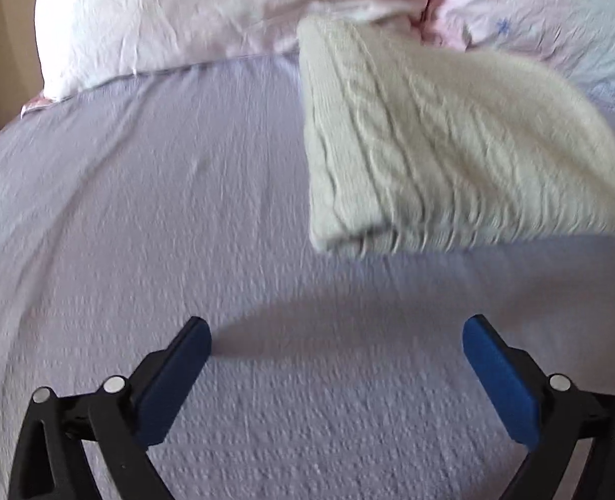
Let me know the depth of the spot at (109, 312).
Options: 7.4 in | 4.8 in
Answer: 4.8 in
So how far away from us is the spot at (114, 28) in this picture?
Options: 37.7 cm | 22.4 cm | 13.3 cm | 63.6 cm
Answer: 22.4 cm
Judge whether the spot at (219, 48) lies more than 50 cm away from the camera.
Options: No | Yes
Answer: No
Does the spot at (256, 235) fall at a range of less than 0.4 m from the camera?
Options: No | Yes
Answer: Yes
